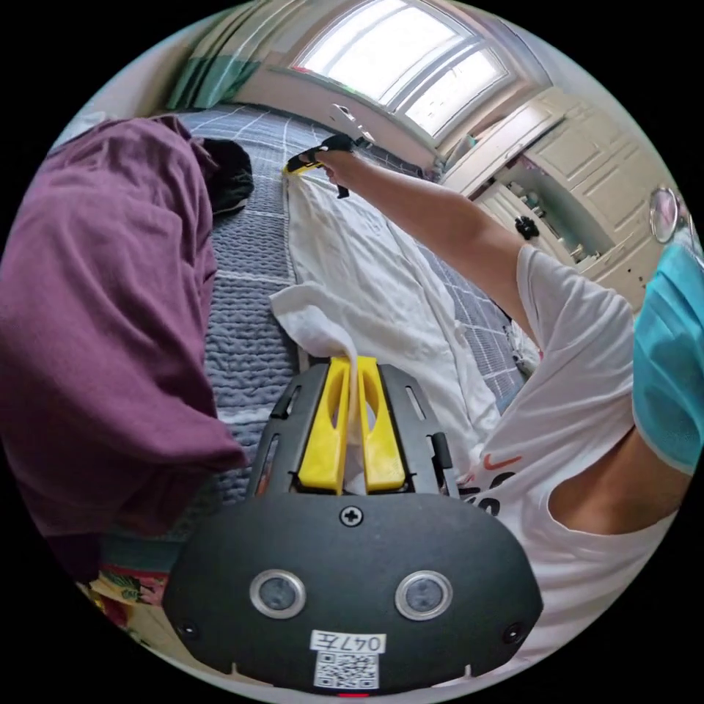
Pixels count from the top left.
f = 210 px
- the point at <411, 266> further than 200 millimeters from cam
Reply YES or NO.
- YES
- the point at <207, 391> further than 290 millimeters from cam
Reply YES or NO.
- NO
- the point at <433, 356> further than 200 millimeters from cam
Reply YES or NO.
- YES
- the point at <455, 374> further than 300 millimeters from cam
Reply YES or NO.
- YES
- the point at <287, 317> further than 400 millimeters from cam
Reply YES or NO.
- NO
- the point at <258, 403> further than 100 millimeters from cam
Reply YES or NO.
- YES
